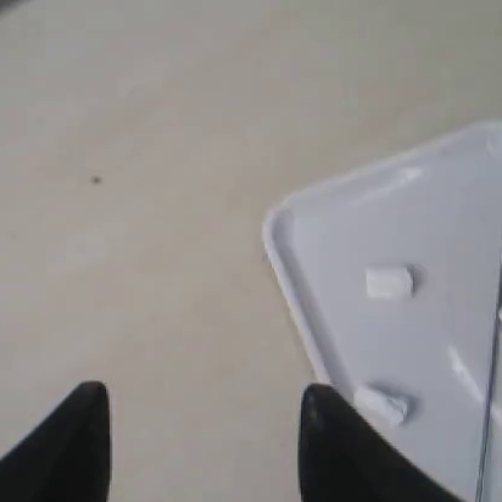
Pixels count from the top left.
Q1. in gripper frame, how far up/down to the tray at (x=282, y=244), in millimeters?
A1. The gripper should go 60mm down.

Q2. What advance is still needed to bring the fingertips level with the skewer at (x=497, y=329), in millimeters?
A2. Around 229mm forward.

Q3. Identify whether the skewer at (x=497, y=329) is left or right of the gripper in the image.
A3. The skewer at (x=497, y=329)? right.

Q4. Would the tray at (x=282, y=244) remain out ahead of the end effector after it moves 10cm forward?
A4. yes

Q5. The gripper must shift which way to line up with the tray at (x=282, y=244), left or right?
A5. Right.

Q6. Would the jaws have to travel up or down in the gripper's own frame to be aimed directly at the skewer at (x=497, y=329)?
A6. Shift down.

